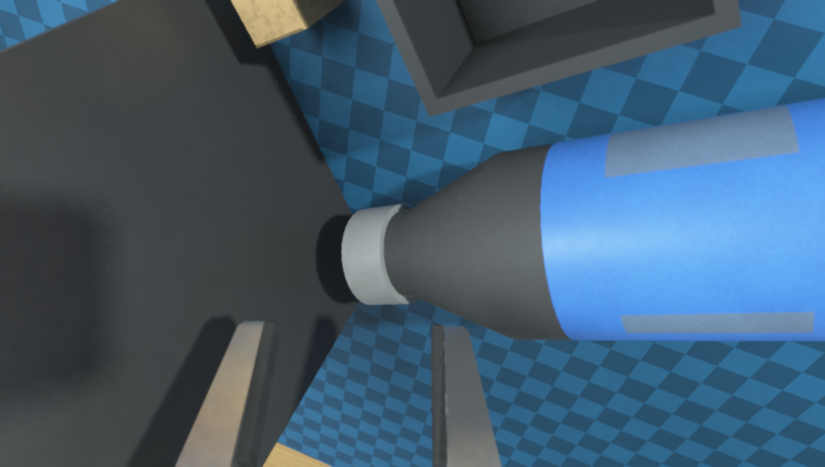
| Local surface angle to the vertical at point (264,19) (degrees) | 90 |
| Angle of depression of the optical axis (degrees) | 46 |
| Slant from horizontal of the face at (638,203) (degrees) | 50 |
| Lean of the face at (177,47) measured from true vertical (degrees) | 0 |
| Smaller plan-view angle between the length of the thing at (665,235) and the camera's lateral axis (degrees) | 22 |
